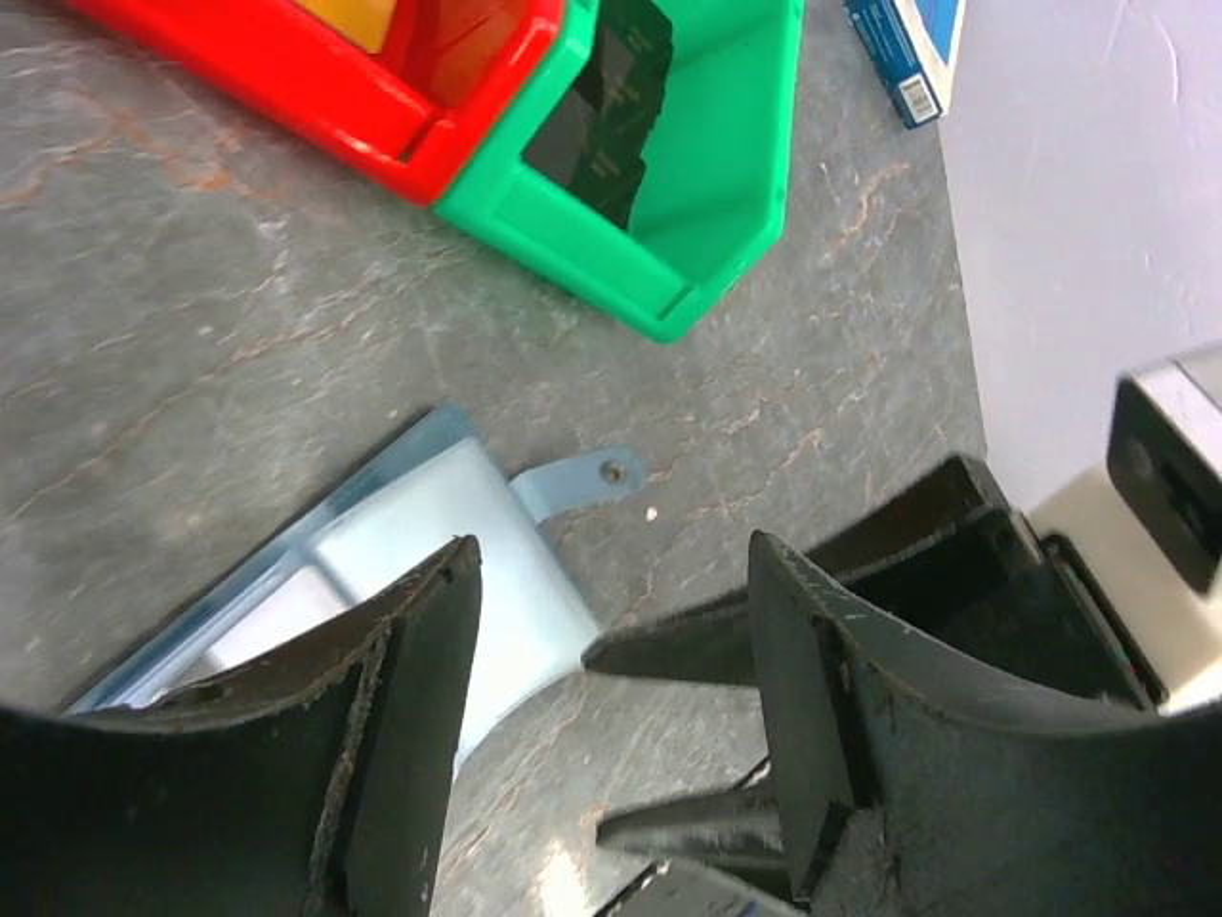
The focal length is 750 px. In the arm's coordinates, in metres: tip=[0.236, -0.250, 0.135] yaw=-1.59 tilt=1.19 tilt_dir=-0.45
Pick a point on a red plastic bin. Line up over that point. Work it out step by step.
Red plastic bin: pixel (405, 113)
Where the gripper would land: (347, 562)
Offset right in the image ~ -0.006 m (measured parallel to the ground, though from here the point appears right of the landing spot)
Offset up in the image ~ 0.129 m
Image right, in the arm's axes = (cos(yaw), sin(yaw)) = (cos(-1.59), sin(-1.59)) = (-0.019, -1.000)
Image up, in the arm's axes = (-sin(yaw), cos(yaw)) = (1.000, -0.019)
Move = offset right * image right + offset up * image up = -0.006 * (-0.019, -1.000) + 0.129 * (1.000, -0.019) = (0.129, 0.004) m
Target = tip + move = (0.236, -0.250) + (0.129, 0.004) = (0.365, -0.246) m
Distance to move = sqrt(0.129**2 + 0.004**2) = 0.129 m
Already lined up (within 0.02 m)? 0.129 >= 0.02, so no
